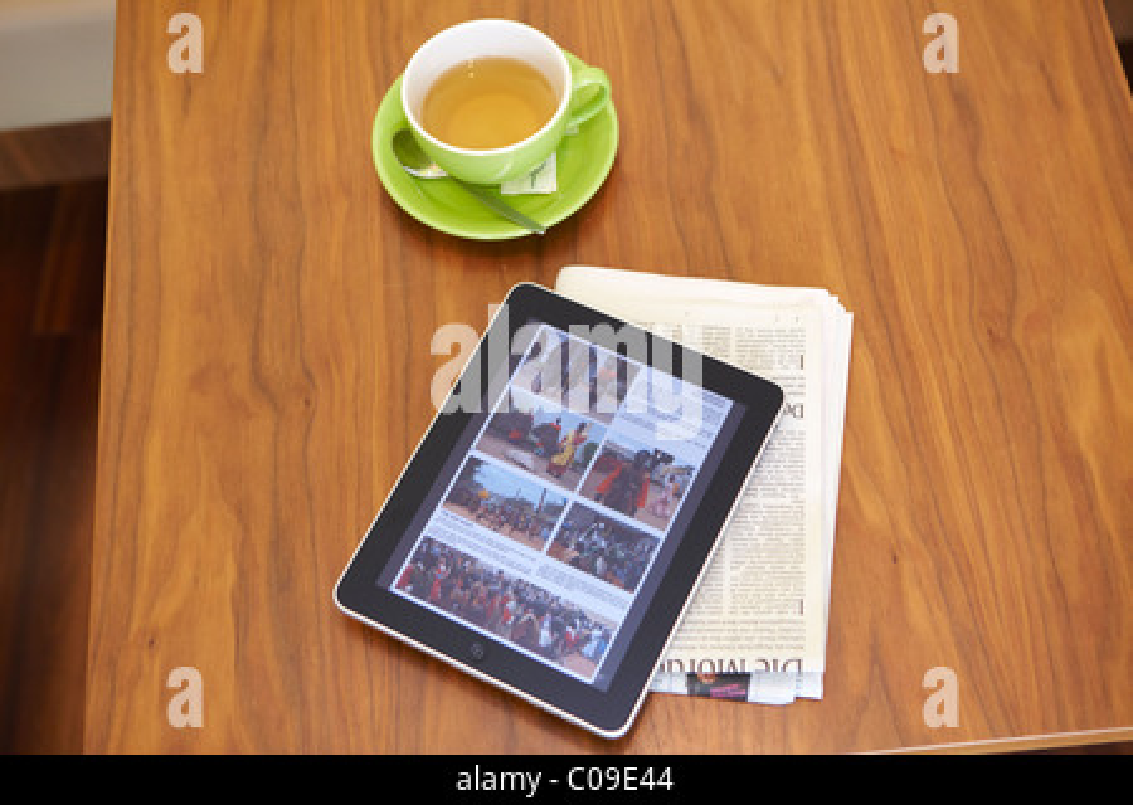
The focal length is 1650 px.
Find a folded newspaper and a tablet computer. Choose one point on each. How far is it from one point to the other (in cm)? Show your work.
Folded newspaper: pixel (784, 494), depth ~ 105.6 cm
Tablet computer: pixel (562, 506), depth ~ 103.7 cm
Gap across the image ~ 14.2 cm
Depth gap = 105.6 - 103.7 = 1.9 cm
Total distance = sqrt(gap across the image**2 + depth gap**2) = sqrt(14.2**2 + 1.9**2) = 14.3 cm
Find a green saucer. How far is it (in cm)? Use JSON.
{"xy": [464, 207], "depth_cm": 111.0}
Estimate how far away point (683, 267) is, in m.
1.110
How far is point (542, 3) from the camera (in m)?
1.175
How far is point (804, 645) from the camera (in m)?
1.024
